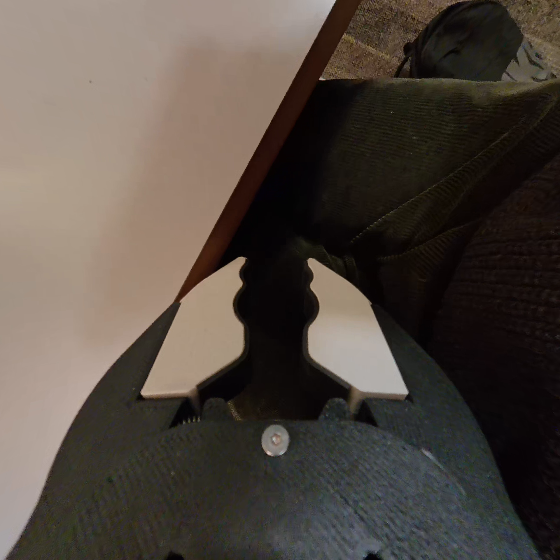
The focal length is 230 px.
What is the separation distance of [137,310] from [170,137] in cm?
8.3

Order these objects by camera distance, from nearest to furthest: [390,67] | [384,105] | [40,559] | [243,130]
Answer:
[40,559]
[243,130]
[384,105]
[390,67]

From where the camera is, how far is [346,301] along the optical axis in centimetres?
9.6

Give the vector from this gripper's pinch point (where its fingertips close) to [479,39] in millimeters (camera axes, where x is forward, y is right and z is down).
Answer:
(482, 535, -633)

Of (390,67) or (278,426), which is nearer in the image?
(278,426)

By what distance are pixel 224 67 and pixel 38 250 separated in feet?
0.410

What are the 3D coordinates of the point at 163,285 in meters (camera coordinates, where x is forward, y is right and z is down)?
(0.111, -0.055, 0.003)

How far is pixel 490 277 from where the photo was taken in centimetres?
10.3

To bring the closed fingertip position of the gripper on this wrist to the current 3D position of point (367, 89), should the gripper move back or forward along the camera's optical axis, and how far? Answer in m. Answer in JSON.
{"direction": "forward", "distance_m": 0.036}

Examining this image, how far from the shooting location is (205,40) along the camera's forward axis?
0.359 feet

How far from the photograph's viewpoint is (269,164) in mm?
124

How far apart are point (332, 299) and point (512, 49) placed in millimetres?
1003

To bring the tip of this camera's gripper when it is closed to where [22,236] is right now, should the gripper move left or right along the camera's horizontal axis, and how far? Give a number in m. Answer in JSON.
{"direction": "left", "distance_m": 0.124}

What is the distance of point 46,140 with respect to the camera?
0.374 ft

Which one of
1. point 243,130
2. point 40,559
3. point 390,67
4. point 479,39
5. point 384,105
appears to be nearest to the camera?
point 40,559

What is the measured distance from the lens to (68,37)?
0.113 meters

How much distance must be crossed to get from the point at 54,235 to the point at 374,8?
46.81 inches

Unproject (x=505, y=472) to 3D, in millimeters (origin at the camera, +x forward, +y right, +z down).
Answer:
(85, 82, 70)

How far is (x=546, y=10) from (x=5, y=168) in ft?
4.667

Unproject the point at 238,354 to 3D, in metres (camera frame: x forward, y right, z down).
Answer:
(0.073, -0.013, 0.023)

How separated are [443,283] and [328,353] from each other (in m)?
0.103

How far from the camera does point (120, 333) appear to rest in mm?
112

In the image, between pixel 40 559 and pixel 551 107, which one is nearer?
pixel 40 559

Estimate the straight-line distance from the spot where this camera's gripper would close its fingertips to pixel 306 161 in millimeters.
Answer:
106

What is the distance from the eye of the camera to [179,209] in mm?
111

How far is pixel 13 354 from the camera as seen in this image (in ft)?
0.378

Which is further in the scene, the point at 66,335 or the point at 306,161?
the point at 306,161
